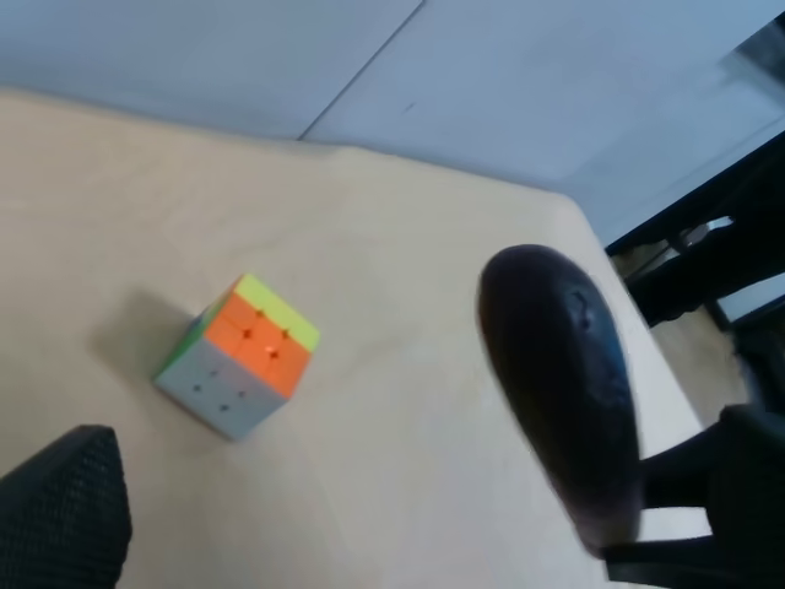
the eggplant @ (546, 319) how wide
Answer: Approx. 3.8 cm
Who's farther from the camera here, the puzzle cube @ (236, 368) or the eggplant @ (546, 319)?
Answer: The puzzle cube
